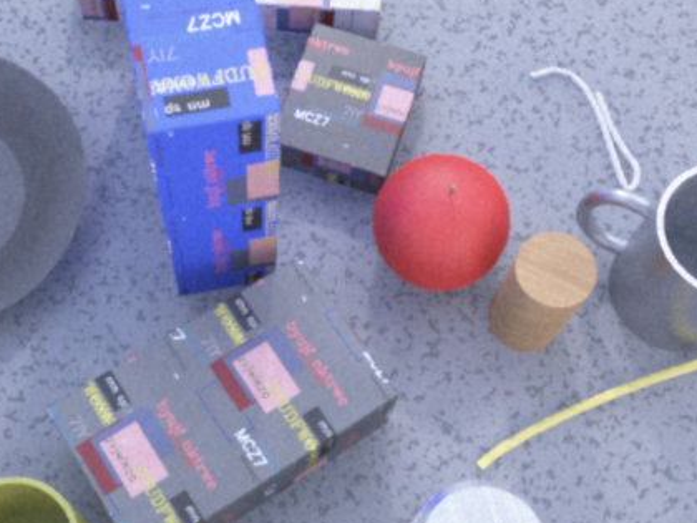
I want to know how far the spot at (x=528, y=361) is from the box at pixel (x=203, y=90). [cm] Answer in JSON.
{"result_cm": 28.0}

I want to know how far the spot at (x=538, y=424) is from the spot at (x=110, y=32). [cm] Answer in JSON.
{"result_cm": 37.5}

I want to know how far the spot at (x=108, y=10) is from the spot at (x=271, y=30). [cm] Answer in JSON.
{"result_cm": 10.7}

